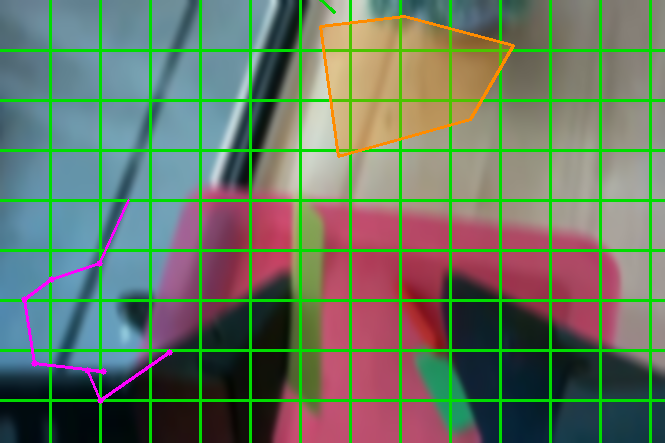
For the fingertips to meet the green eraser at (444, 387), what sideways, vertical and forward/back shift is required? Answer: Should be 0.05 m right, 0.12 m down and 0.09 m forward.
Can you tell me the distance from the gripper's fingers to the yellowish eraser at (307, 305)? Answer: My estimate: 0.02 m.
